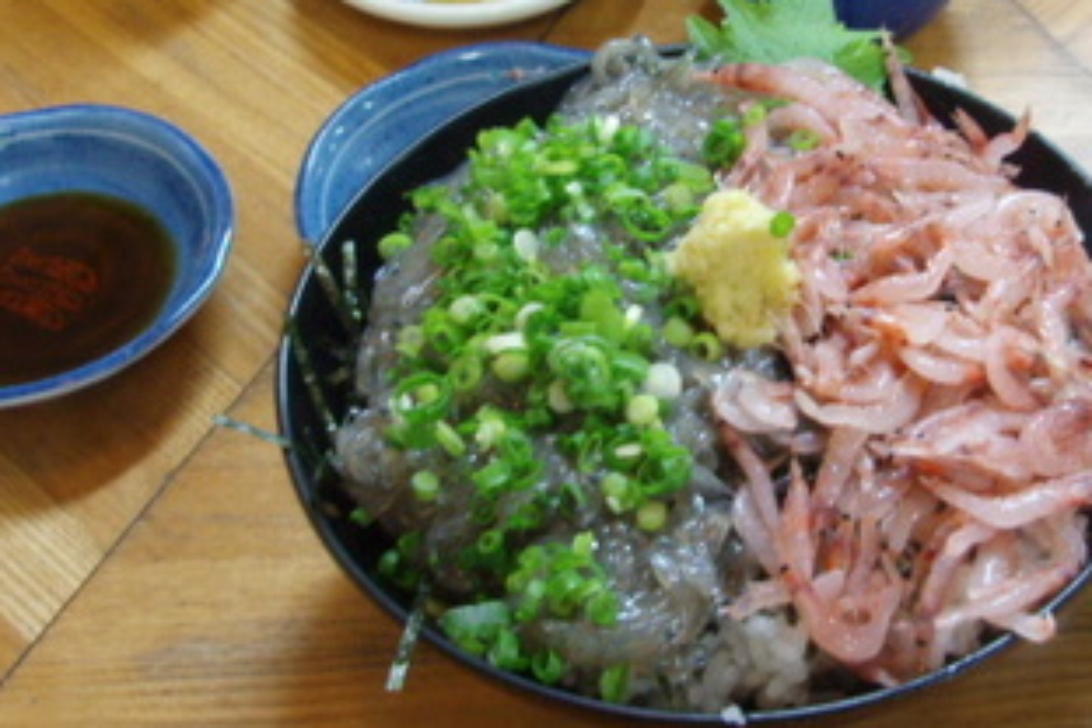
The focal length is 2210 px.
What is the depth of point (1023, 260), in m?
0.415
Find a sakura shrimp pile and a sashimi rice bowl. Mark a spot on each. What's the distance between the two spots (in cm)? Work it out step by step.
Sakura shrimp pile: at (925, 379), depth ≈ 39.8 cm
Sashimi rice bowl: at (729, 379), depth ≈ 39.3 cm
Gap across the image ≈ 3.5 cm
Depth gap = 39.8 − 39.3 = 0.5 cm
Distance = √(gap across the image² + depth gap²) = √(3.5² + 0.5²) = 3.5 cm
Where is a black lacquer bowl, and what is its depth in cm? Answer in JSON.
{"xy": [446, 155], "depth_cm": 44.9}
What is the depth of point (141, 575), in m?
0.446
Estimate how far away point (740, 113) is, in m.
0.439
